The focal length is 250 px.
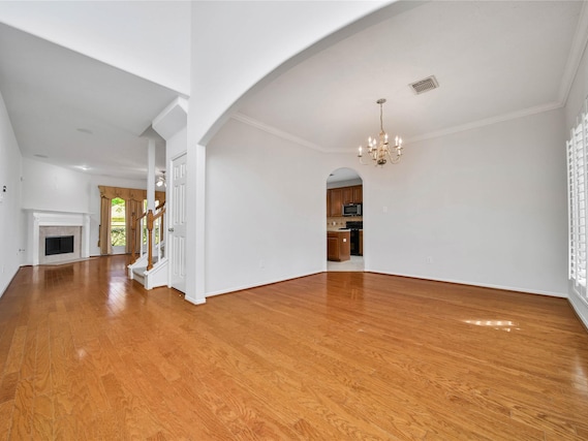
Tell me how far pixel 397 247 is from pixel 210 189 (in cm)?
375

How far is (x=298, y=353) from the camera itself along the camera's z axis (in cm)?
196

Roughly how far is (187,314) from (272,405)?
1731 millimetres

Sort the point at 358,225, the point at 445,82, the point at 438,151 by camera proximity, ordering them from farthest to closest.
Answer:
the point at 358,225 → the point at 438,151 → the point at 445,82

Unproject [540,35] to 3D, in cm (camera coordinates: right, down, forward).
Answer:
(220, -165, 236)

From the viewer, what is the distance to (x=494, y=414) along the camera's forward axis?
1.38m

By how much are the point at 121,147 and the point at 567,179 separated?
758cm

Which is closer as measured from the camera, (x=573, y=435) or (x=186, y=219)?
(x=573, y=435)

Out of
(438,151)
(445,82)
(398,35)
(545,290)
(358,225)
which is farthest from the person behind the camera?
(358,225)

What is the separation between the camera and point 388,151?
3689mm

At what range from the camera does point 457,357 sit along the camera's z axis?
77.6 inches

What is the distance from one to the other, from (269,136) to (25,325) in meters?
3.88

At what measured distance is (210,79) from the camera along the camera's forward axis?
2910mm

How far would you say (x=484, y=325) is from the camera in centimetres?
260

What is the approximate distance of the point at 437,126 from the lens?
4.43m

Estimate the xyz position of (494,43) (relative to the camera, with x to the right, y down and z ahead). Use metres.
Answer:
(1.86, -1.65, 2.44)

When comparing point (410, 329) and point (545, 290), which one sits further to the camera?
point (545, 290)

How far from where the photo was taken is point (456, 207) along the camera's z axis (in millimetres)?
4471

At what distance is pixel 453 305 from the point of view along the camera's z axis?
128 inches

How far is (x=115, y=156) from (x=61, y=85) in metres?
3.47

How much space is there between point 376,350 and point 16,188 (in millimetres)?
7059

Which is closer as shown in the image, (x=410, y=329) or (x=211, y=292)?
(x=410, y=329)

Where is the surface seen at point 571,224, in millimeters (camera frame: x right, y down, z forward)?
(3323, 51, 3196)
